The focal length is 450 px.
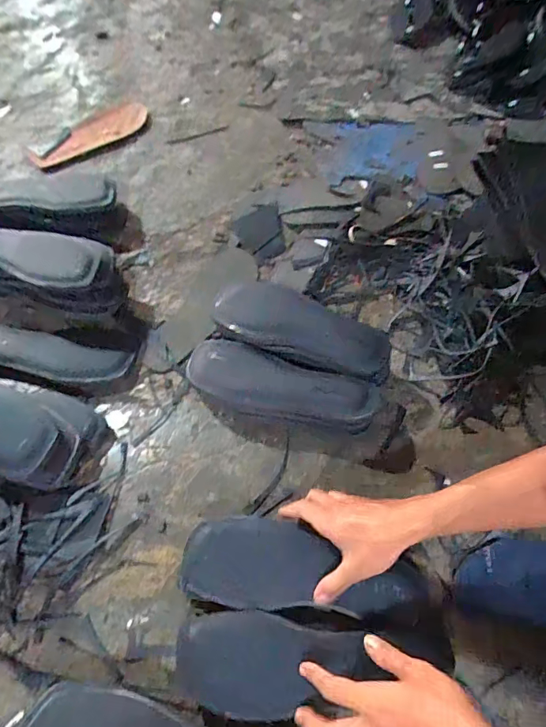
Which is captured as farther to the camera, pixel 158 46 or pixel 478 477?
pixel 158 46

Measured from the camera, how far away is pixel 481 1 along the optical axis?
99.7 centimetres

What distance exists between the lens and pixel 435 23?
111.6cm

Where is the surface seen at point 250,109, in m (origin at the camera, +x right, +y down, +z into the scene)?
(-0.043, -0.504, 1.003)

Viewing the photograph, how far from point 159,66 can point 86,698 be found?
1234 millimetres

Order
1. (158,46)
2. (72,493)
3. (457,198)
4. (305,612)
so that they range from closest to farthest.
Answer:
(305,612) → (72,493) → (457,198) → (158,46)

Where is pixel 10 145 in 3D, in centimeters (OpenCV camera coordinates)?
(-50.7, -41.1, 95.9)

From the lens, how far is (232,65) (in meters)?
1.157

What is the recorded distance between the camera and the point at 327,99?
993 millimetres

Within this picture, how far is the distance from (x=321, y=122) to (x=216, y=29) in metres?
0.517

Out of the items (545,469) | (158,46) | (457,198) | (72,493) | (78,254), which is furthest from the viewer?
(158,46)

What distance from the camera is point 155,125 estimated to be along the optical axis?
3.280ft

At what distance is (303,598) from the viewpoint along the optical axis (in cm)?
44.4

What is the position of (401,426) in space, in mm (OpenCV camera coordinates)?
(170, 87, 586)

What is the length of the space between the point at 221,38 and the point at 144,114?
360mm

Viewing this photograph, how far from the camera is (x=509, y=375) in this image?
0.607m

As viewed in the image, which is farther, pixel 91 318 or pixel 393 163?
pixel 393 163

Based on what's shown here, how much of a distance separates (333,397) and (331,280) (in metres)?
0.243

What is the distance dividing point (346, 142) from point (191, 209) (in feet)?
1.072

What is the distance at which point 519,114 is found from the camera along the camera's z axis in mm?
925

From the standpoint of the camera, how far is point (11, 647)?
45.1 centimetres

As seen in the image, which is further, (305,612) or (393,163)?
(393,163)

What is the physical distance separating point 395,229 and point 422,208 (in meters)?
0.083
